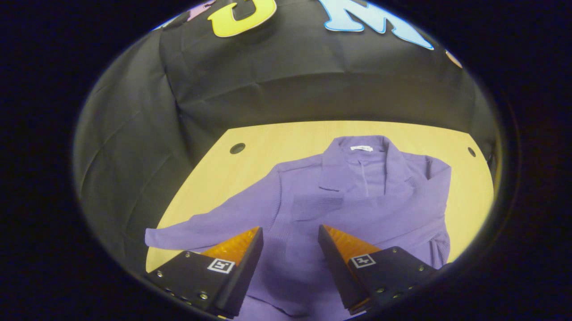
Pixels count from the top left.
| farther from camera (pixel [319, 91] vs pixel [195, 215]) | pixel [319, 91] |
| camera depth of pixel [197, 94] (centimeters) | 46.2 |
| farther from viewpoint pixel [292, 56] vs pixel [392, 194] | pixel [292, 56] |
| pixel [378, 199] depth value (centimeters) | 21.6 |
